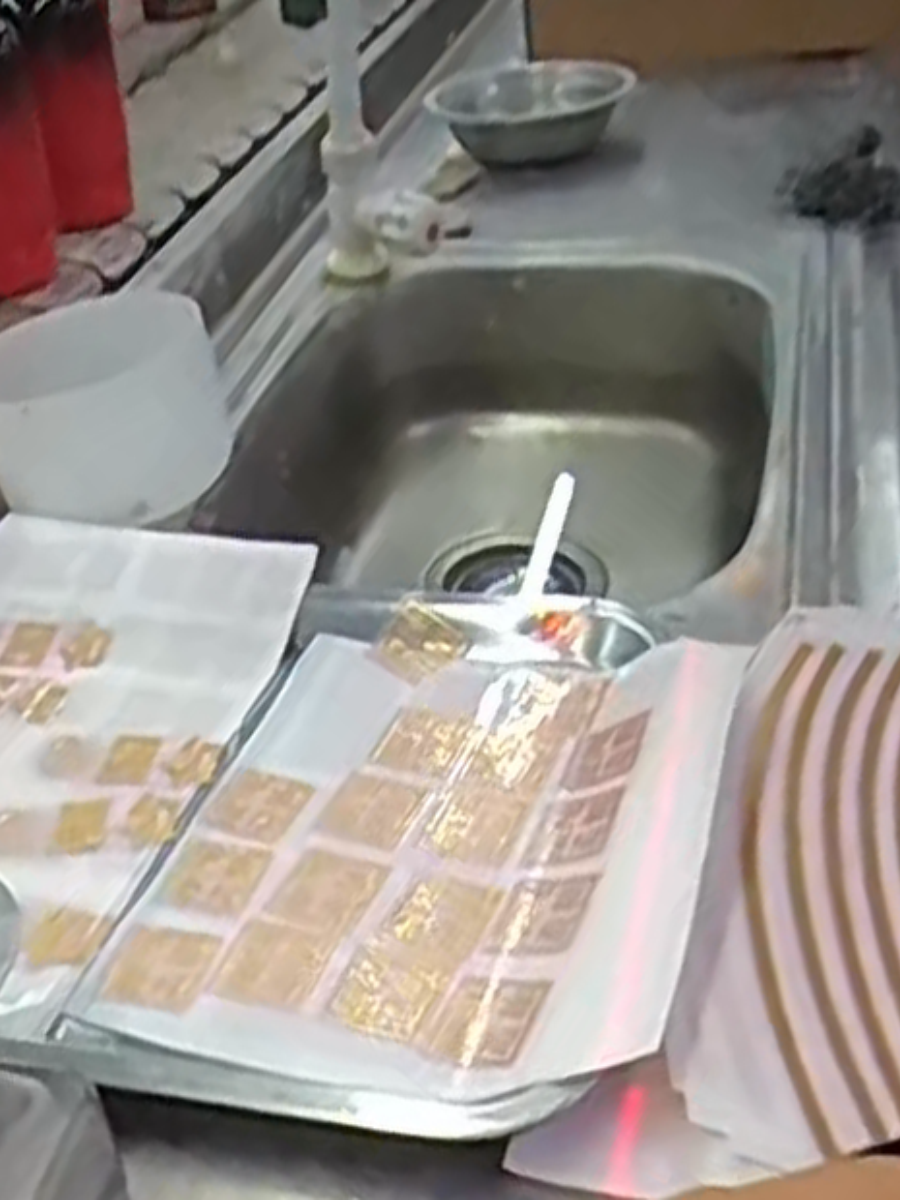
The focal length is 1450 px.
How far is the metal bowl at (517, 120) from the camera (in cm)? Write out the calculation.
Endpoints: (424, 100), (637, 81)
Physical span ≈ 19.5 cm
Apparent span = √((637 − 424)² + (100 − 81)²) = 214 px
Distance = focal length × physical span / apparent span = 1450 × 19.5 / 214 = 132.1 cm
